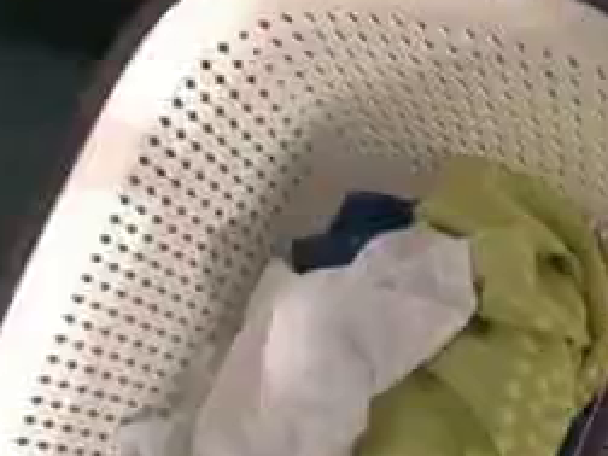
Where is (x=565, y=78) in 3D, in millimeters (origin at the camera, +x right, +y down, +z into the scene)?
(110, -62, 366)

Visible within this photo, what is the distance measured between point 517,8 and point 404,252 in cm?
14.2

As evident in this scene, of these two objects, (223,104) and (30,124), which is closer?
(223,104)

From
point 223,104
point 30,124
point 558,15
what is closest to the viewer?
point 558,15

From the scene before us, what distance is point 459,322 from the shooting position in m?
0.422

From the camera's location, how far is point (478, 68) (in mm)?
403

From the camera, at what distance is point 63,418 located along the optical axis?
0.447m

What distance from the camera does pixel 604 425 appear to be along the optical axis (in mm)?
280

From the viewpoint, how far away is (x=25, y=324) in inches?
16.07

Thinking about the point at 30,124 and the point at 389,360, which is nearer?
the point at 389,360

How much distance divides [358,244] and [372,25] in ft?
0.418

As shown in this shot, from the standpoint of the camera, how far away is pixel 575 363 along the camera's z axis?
42.1 centimetres

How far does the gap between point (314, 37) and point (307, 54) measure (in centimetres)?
1.6

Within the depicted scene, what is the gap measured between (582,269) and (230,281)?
21.4cm

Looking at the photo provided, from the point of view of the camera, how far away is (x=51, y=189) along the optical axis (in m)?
0.405

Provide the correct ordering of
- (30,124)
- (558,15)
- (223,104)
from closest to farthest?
(558,15) → (223,104) → (30,124)

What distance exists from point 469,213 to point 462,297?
0.056 metres

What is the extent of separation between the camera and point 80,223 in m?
0.420

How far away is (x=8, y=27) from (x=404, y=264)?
54.5cm

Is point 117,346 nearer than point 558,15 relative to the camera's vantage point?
No

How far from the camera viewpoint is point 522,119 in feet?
1.384

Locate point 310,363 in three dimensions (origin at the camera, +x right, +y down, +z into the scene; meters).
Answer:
(0.002, 0.077, 0.450)

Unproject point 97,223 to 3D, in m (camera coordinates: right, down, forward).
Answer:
(-0.114, -0.003, 0.430)
